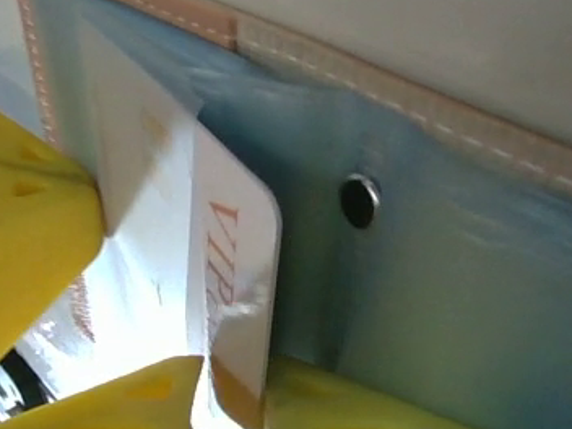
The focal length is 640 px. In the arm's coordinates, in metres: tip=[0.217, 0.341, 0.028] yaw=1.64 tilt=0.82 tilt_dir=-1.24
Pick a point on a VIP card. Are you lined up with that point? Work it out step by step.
VIP card: pixel (228, 255)
Where the gripper would land if lowered vertically: (230, 386)
Error right in the picture ≈ -0.005 m
Error up in the picture ≈ 0.021 m
Picture right, in the arm's axes = (cos(yaw), sin(yaw)) = (cos(1.64), sin(1.64)) = (-0.069, 0.998)
Picture up, in the arm's axes = (-sin(yaw), cos(yaw)) = (-0.998, -0.069)
Move = error right × picture right + error up × picture up = -0.005 × (-0.069, 0.998) + 0.021 × (-0.998, -0.069) = (-0.021, -0.006) m
Goal = tip + move = (0.217, 0.341) + (-0.021, -0.006) = (0.196, 0.335) m
Distance to move = √((-0.021)² + (-0.006)²) = 0.022 m
Lined up (within 0.02 m)? 0.022 ≥ 0.02, so no
